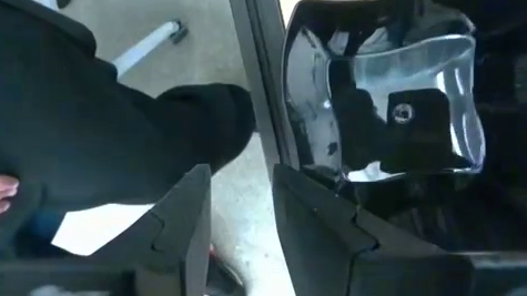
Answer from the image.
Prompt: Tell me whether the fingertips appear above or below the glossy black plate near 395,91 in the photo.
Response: Below

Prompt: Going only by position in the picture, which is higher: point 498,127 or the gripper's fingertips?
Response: Point 498,127

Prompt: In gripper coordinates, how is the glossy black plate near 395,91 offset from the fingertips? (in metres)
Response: Right: 0.050 metres, up: 0.024 metres, forward: 0.021 metres

